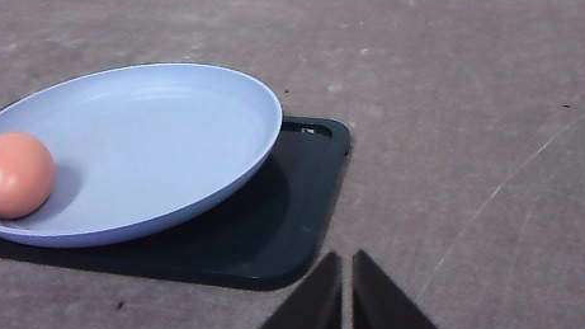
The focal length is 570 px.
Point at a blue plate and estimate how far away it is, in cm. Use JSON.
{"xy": [169, 139], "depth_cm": 39.4}
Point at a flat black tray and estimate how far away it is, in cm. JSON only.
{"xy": [297, 207], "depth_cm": 33.9}
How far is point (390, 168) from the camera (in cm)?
38.2
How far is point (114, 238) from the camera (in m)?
0.290
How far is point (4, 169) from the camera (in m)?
0.311
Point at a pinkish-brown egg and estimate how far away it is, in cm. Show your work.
Position in the image: (13, 174)
Opposite edges: (12, 131), (12, 219)
Span in pixels = 219 − 131 = 88 px
Actual span ≈ 5.2 cm
Depth = focal length × actual span ÷ span in pixels = 570 × 5.2 ÷ 88 = 33.7 cm
